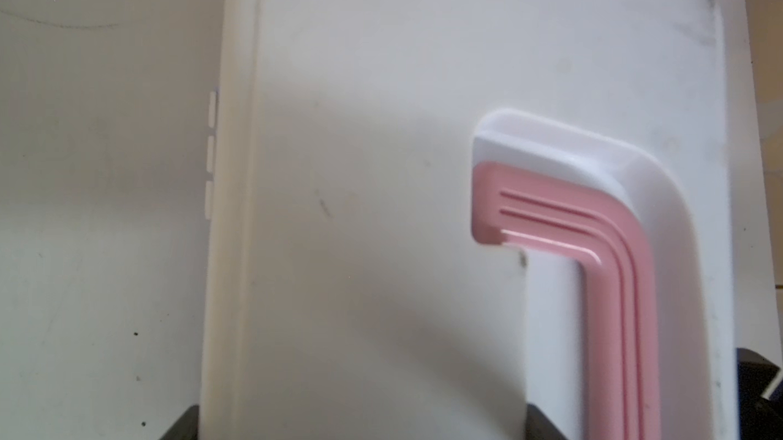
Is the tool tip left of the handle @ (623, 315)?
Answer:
Yes
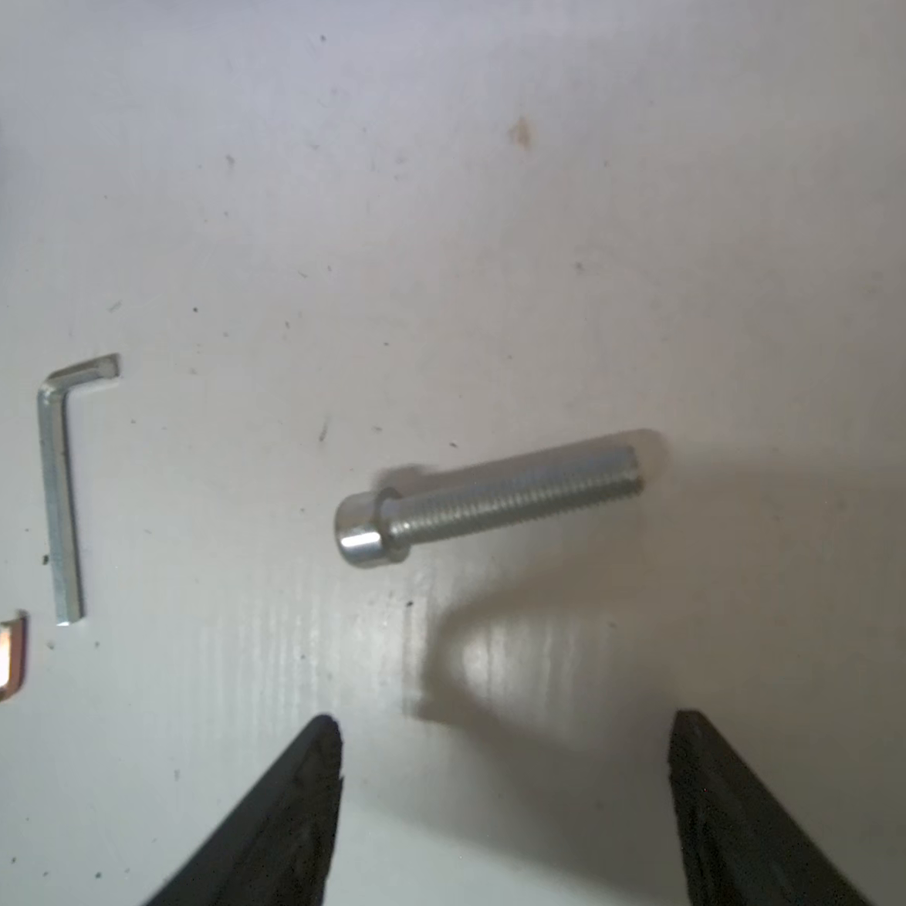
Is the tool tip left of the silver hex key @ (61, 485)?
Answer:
No
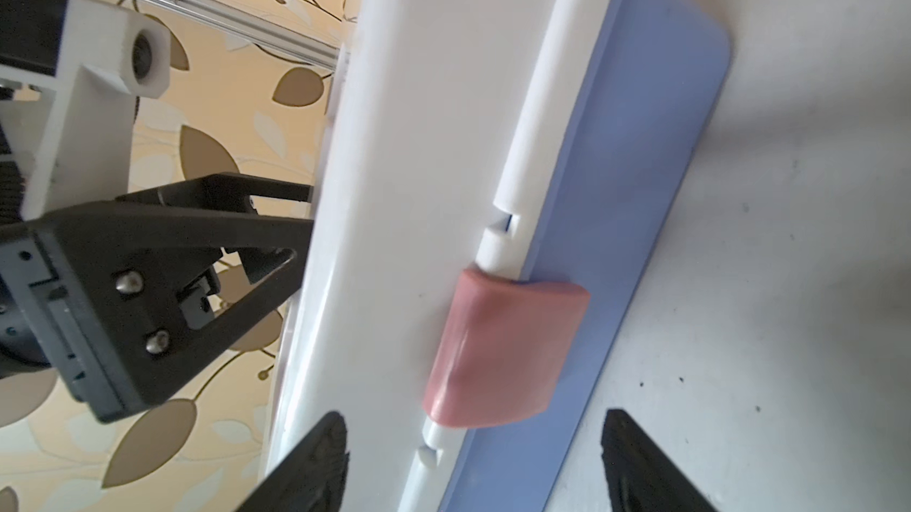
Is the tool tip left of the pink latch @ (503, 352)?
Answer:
Yes
